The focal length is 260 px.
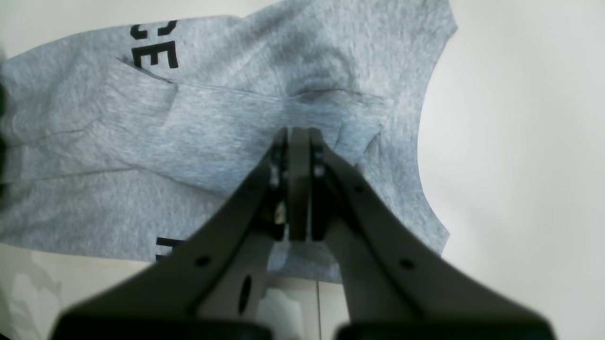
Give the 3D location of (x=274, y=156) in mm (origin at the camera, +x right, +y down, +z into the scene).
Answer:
(-11, -5, 99)

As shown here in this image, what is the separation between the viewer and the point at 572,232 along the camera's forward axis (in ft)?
0.594

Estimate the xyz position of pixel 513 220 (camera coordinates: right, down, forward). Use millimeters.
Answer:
(151, 36, 185)

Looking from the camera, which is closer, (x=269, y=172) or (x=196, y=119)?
(x=269, y=172)

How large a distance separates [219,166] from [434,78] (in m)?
0.168

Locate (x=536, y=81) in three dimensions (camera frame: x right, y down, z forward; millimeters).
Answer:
(158, -60, 173)

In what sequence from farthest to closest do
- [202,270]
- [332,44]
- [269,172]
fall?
[332,44] > [269,172] > [202,270]

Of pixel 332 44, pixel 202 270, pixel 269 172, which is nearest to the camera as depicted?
pixel 202 270

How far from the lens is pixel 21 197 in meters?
0.228

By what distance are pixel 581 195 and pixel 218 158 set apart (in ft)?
0.857

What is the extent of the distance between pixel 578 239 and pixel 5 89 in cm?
47.4

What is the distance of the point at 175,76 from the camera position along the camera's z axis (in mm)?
200

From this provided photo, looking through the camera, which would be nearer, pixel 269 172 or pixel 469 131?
pixel 269 172

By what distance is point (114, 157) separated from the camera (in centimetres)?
20.8

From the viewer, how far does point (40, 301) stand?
242mm

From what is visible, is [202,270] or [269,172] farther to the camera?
[269,172]

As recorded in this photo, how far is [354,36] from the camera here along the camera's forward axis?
0.179 metres

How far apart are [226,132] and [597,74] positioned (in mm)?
259

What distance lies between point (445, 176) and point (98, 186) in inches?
10.97

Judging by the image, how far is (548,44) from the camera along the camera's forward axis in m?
0.170

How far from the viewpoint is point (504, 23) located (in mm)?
172

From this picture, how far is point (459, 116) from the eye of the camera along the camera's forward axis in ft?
0.593
